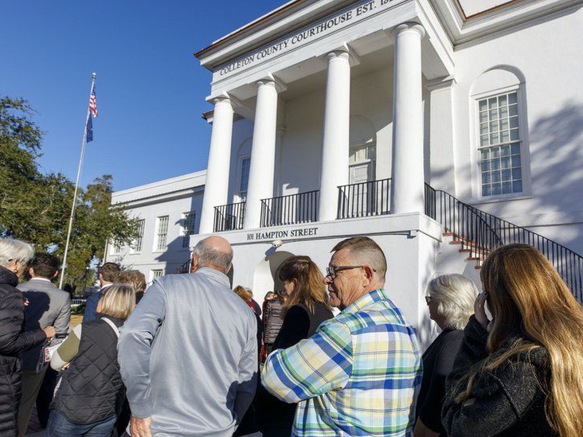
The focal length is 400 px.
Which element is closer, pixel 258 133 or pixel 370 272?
pixel 370 272

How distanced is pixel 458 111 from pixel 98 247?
20.2 metres

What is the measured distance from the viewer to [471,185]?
11620mm

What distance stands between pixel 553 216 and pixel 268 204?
29.2 feet

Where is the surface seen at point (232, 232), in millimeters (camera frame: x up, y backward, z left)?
(-436, -12950, 1865)

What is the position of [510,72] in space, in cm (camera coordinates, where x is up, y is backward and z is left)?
(433, -1160, -647)

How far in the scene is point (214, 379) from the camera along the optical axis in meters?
2.34

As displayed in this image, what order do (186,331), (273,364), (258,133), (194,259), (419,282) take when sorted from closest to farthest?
(273,364) < (186,331) < (194,259) < (419,282) < (258,133)

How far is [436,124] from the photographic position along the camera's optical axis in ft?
40.9

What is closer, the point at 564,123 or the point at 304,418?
the point at 304,418

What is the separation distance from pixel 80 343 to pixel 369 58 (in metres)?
13.1

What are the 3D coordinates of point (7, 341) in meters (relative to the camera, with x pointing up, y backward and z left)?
(-0.86, -2.91, 2.00)

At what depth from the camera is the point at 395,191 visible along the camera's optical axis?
9698mm

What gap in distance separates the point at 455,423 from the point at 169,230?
21986 mm

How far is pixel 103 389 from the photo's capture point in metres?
2.87

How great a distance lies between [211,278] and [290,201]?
12662mm

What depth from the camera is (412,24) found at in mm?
10359

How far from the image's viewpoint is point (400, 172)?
31.9ft

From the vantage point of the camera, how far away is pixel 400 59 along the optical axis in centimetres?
1037

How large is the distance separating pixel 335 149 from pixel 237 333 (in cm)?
901

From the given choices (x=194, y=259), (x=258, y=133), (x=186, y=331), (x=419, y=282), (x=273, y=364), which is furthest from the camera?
(x=258, y=133)

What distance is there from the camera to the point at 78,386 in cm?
282

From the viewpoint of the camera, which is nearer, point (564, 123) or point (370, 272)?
point (370, 272)
